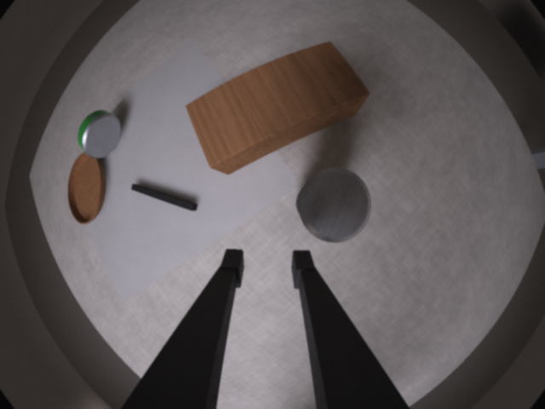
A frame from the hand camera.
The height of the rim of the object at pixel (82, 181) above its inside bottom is 0.017 m.
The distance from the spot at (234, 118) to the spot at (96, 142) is 0.262 m.
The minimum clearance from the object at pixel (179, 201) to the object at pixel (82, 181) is 0.083 m.
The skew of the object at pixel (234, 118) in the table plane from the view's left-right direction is 26°.
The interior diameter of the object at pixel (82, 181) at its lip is 0.144 m.
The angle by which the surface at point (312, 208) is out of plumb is 90°.
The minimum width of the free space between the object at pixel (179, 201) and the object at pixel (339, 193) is 0.139 m.
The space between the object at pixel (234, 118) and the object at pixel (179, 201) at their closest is 0.062 m.
